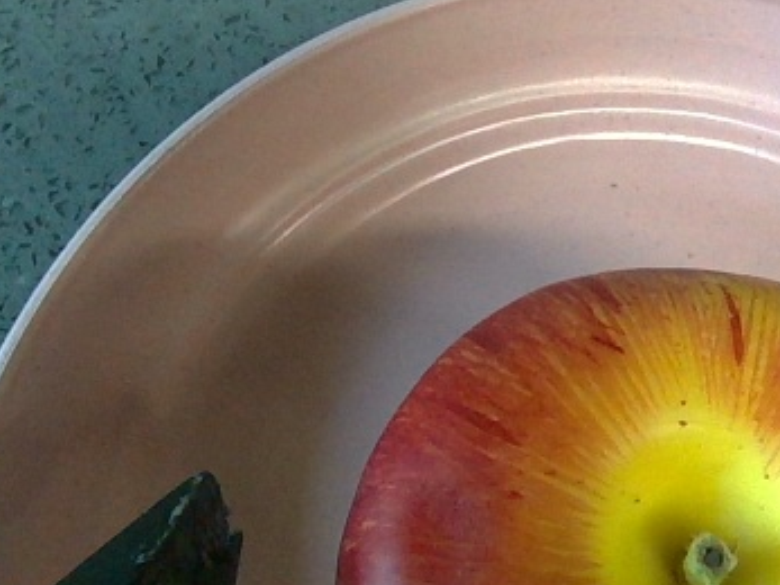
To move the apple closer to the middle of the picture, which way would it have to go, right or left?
left

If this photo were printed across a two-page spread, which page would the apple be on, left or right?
right

